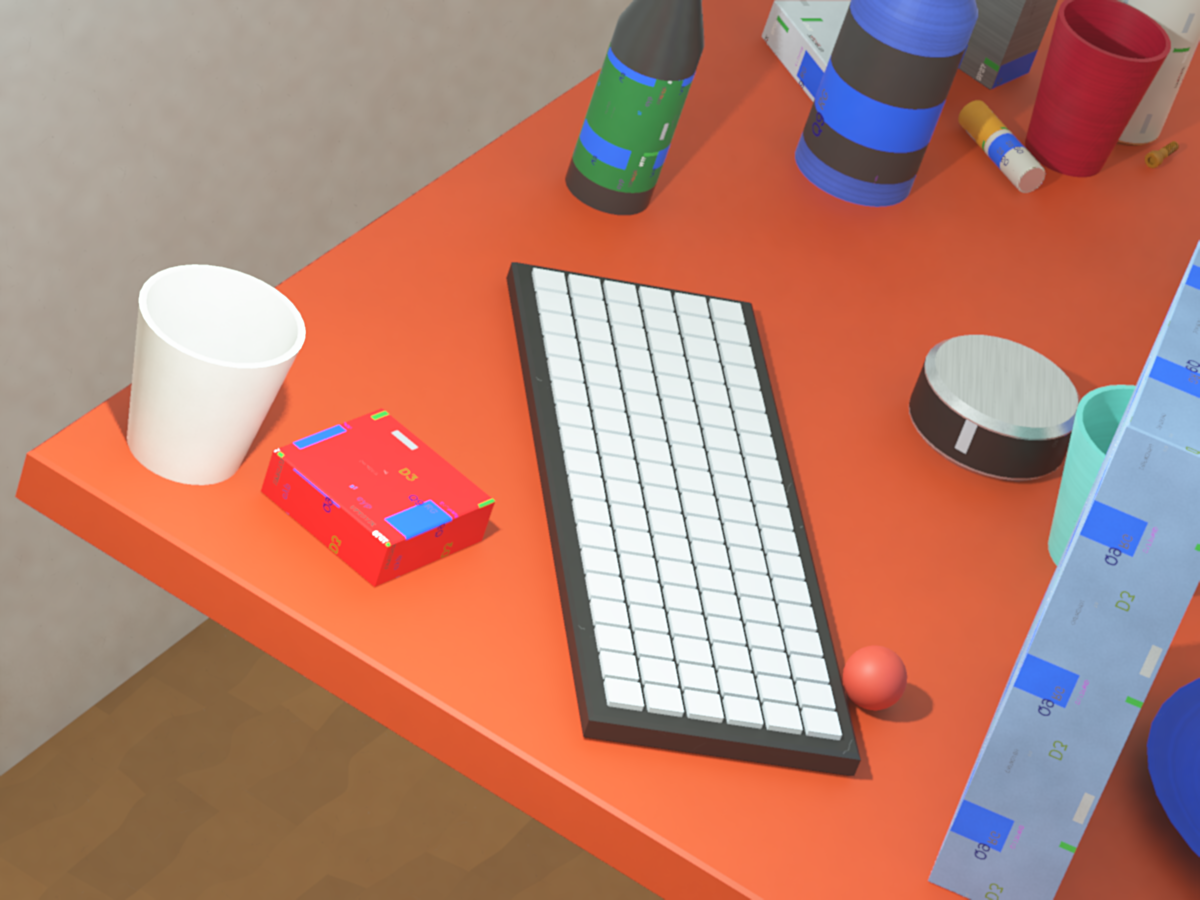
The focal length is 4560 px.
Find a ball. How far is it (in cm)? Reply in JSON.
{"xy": [875, 677], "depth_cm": 211.3}
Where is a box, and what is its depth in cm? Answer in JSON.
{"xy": [377, 496], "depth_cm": 211.2}
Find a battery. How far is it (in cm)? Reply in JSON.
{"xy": [1001, 146], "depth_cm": 256.1}
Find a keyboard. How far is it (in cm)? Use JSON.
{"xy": [676, 524], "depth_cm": 217.8}
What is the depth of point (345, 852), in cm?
332.5
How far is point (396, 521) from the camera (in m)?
2.10
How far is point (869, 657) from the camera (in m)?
2.12
